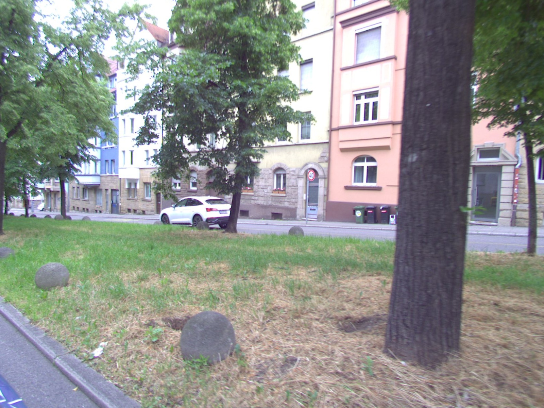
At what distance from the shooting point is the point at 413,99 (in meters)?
2.46

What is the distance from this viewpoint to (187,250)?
277 inches

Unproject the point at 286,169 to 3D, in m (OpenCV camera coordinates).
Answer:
(0.92, -2.15, 22.08)

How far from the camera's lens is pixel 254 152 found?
9.22 m

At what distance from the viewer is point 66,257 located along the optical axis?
7.03 metres

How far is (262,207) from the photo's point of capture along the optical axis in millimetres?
23308

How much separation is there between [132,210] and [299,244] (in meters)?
31.5

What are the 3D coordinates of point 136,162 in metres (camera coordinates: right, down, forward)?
(-13.92, -4.11, 34.17)

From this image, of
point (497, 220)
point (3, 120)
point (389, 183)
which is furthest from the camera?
point (389, 183)

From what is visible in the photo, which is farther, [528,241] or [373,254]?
[528,241]

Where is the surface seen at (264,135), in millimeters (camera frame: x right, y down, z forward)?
(-207, -1823, 9315)

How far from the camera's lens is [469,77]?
7.36ft

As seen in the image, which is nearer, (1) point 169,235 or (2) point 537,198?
(1) point 169,235

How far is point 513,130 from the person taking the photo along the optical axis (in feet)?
47.7

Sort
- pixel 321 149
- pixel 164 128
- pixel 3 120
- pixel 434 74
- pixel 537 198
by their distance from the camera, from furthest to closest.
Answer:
1. pixel 321 149
2. pixel 537 198
3. pixel 3 120
4. pixel 164 128
5. pixel 434 74

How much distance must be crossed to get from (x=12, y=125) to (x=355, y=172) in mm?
16225

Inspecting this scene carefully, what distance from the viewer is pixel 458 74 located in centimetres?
231

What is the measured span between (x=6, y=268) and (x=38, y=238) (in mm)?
5233

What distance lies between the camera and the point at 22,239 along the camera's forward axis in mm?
10894

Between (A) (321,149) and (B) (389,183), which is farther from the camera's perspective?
(A) (321,149)

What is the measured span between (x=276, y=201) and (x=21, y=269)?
17.1m

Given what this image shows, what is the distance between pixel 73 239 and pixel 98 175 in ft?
114

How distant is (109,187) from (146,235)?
3217 cm
